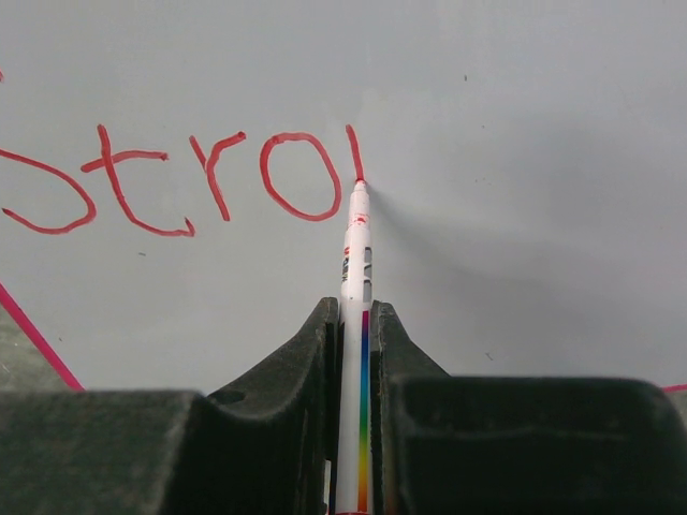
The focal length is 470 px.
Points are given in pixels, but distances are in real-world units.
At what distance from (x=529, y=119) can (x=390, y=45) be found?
0.063 metres

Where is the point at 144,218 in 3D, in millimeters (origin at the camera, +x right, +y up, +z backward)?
(-82, 16, -200)

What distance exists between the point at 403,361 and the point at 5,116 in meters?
0.164

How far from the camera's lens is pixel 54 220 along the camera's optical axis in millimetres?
198

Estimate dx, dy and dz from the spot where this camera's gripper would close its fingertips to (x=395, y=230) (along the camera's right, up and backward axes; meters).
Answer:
(0.018, 0.030, -0.060)

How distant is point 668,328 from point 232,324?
26.0 cm

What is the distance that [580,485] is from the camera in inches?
1.15

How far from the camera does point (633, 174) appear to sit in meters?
0.196

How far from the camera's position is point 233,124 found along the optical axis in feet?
0.572

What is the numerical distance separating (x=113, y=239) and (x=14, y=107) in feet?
0.199

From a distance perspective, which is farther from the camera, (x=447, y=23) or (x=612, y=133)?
(x=612, y=133)

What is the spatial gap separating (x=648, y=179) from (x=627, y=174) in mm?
12

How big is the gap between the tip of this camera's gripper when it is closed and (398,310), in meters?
0.098

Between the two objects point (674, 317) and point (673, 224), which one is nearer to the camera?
point (673, 224)

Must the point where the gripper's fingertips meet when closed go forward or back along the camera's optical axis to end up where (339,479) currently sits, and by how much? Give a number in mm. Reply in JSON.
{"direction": "back", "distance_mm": 49}

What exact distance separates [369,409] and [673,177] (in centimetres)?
18.4

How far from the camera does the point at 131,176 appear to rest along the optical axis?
18.7 centimetres

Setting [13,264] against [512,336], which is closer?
[13,264]

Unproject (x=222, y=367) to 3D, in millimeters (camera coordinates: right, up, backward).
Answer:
(-67, -61, -265)

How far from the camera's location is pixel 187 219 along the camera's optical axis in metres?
0.201

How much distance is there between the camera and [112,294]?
227mm

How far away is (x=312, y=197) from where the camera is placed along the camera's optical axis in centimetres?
19.7

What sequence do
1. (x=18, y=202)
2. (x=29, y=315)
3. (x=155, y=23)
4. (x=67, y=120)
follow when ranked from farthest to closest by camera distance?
(x=29, y=315) → (x=18, y=202) → (x=67, y=120) → (x=155, y=23)

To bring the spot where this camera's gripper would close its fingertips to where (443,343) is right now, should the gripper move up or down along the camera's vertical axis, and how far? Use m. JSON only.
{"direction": "down", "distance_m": 0.032}

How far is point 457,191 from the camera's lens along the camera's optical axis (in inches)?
7.78

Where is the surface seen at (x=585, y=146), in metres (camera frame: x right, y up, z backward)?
(0.101, 0.046, -0.186)

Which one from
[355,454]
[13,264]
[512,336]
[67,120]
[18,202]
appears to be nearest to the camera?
[355,454]
